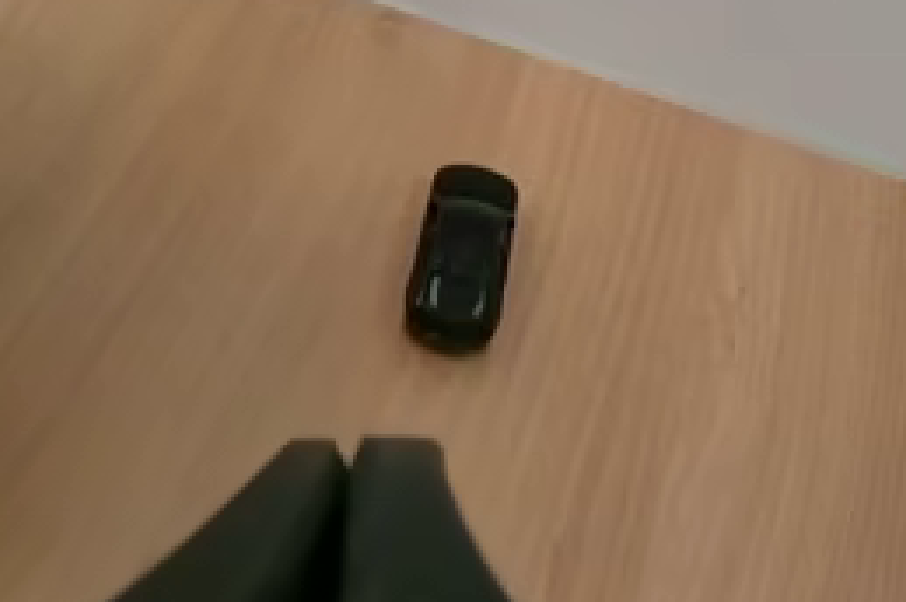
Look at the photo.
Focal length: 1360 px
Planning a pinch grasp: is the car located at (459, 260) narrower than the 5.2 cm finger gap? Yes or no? Yes
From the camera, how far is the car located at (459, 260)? The camera is 39.3 cm from the car located at (459, 260).
